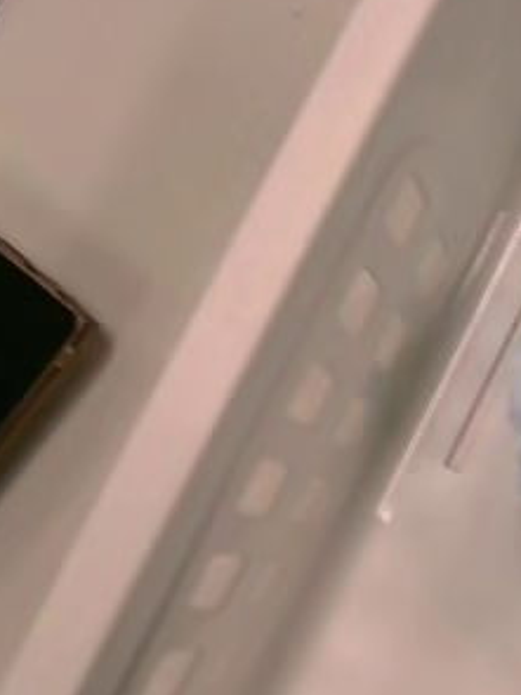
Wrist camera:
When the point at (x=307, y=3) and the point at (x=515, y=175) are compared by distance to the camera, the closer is the point at (x=515, y=175).
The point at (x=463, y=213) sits twenty-seven centimetres from the camera.
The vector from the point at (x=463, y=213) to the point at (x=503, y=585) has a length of eleven centimetres.
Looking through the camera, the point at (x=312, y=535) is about twenty-eight centimetres away.
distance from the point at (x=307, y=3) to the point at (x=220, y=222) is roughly eight centimetres
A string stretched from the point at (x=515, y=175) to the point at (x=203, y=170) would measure eleven centimetres.
